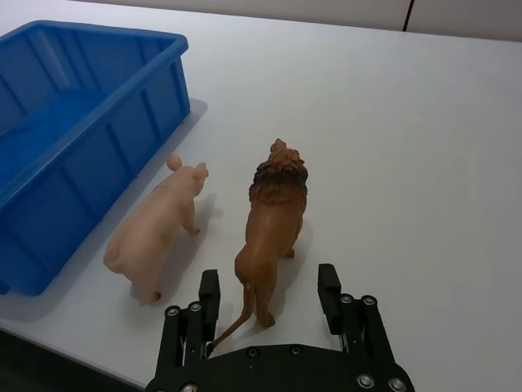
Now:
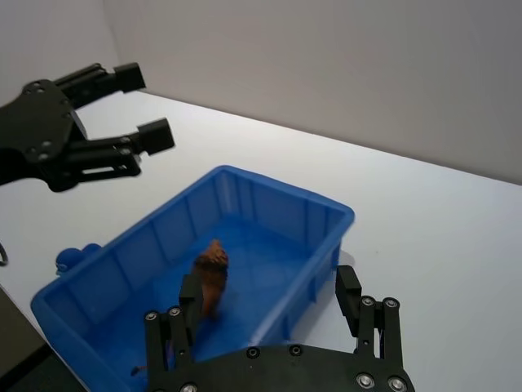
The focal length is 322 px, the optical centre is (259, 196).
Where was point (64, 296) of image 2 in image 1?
out of view
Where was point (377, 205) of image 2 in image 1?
[232, 58]
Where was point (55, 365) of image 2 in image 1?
out of view
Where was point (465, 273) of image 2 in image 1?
[312, 97]
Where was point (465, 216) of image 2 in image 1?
[315, 55]
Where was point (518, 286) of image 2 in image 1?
[355, 97]
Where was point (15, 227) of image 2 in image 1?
out of view
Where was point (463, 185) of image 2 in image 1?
[315, 33]
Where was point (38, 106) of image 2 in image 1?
out of view
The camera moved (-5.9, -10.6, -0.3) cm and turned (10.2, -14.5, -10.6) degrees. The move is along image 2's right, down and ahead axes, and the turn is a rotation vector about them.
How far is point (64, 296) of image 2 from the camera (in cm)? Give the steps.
Match in image 1: out of view, so can't triangulate
Depth: about 27.5 cm
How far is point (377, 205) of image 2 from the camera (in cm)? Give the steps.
Match in image 1: (232, 58)
Lens distortion: small
With the camera's turn undone = (232, 58) rotated by (-10.2, 14.5, 10.6) degrees = (333, 125)
Parallax in y = 125 - 205 = -80 px
Pixels from centre = 125 - 196 = -71 px
Depth = (focal length * move down - pixels from centre * move ahead) / parallax = (322 * (-10.6) - (-71) * (-0.3)) / (-80) = (-3413.2 - 21.3) / (-80) = -3434.5 / (-80) = 42.9 cm
